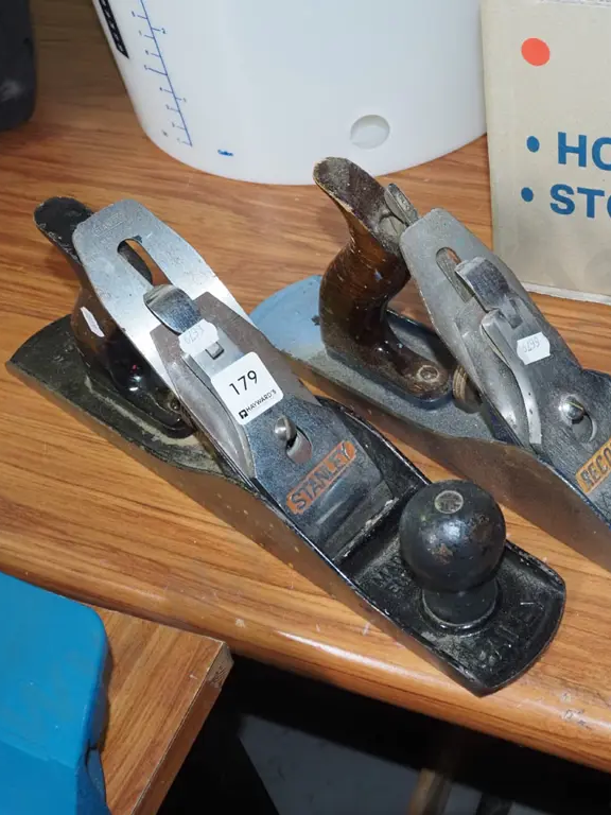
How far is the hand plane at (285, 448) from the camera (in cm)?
46.5
